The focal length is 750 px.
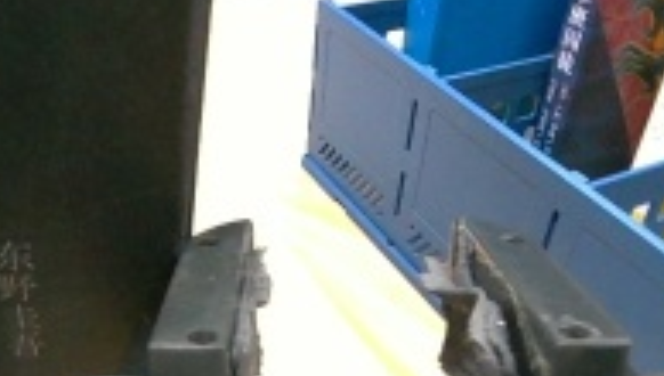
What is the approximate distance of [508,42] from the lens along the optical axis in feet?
1.275

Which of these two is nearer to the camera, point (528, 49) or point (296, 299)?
point (296, 299)

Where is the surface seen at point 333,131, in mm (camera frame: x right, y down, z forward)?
(0, -28, 377)

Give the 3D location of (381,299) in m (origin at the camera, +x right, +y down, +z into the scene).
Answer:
(0.021, 0.049, 0.326)

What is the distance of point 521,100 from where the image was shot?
348mm

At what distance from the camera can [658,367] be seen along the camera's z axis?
230mm

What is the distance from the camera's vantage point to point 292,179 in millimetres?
395

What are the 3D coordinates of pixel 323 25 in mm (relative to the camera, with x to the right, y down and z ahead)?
(-5, -78, 363)

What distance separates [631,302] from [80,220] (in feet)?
0.639

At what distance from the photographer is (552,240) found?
0.257 m

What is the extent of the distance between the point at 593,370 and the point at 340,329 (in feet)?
0.788

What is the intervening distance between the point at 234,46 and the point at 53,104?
1.500ft

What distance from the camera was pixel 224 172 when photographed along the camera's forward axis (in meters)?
0.395

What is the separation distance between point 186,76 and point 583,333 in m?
0.049

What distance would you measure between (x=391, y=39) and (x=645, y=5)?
0.412 feet

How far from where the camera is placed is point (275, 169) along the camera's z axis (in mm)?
401

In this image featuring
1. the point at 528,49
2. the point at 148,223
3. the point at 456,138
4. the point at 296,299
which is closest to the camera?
the point at 148,223

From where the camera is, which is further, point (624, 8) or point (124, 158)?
point (624, 8)

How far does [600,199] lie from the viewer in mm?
236

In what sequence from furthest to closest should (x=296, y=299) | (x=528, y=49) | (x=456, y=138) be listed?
(x=528, y=49), (x=296, y=299), (x=456, y=138)

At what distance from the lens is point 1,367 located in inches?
3.56

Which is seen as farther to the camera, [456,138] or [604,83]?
[604,83]
